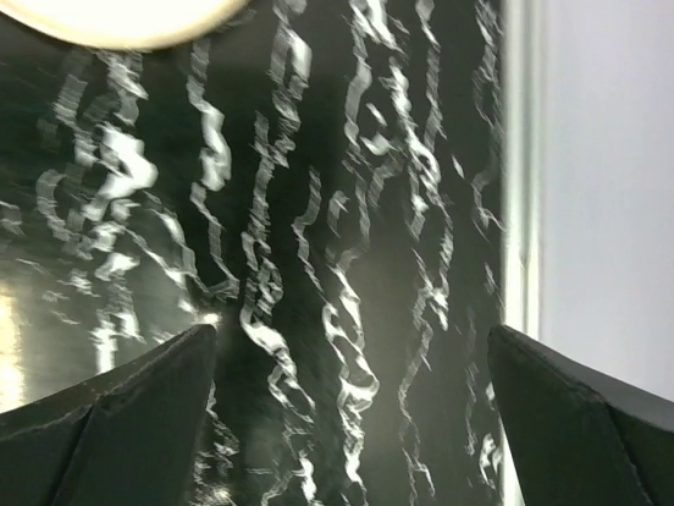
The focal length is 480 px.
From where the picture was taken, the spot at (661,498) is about 6 cm away.
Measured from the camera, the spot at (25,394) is 30 cm away.
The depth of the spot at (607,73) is 32 cm.
